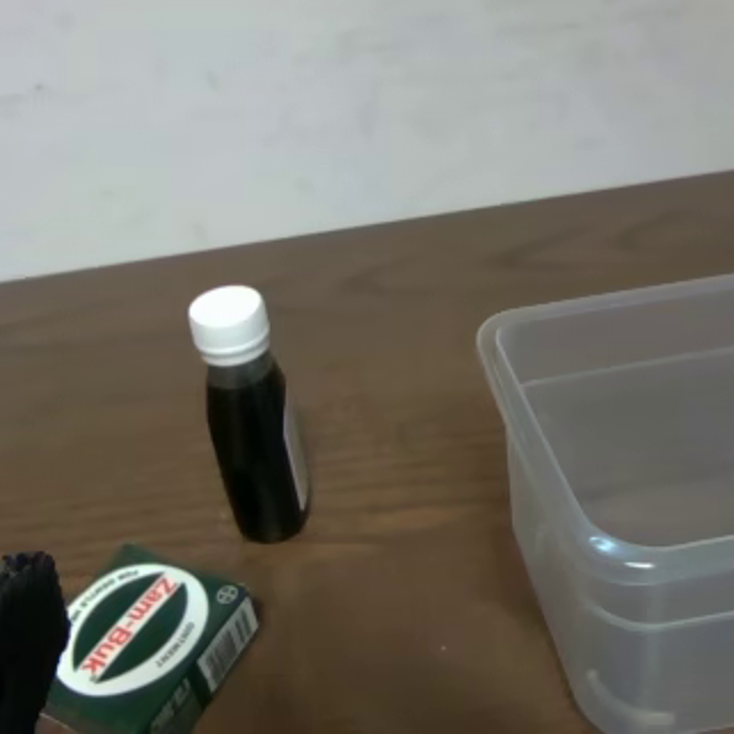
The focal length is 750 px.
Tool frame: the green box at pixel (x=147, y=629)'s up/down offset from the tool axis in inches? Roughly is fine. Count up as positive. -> -6
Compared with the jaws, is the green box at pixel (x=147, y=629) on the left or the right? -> left
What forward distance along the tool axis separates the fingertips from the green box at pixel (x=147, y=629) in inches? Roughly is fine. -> 5
